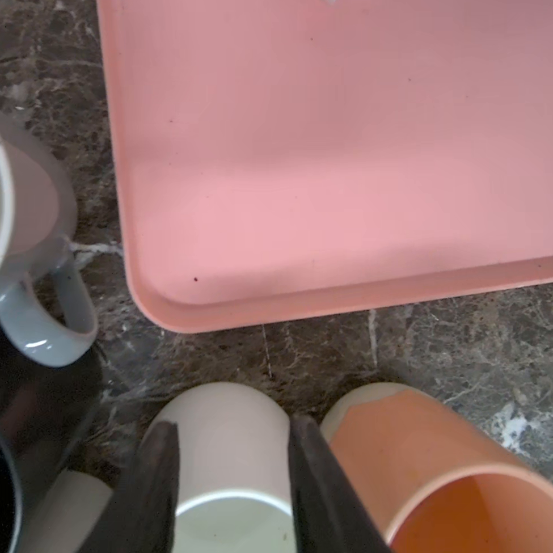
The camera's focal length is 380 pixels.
> To line up sideways with the orange cup at (459, 505), should the gripper move to the left or to the right?
a: right b: left
a
> How do I get the pink tray at (422, 142) to the location of the orange cup at (459, 505)? Answer in camera directions: left/right, up/down, forward/back.
a: right: 0.01 m, down: 0.19 m and back: 0.03 m b: right: 0.01 m, up: 0.19 m and back: 0.03 m
a
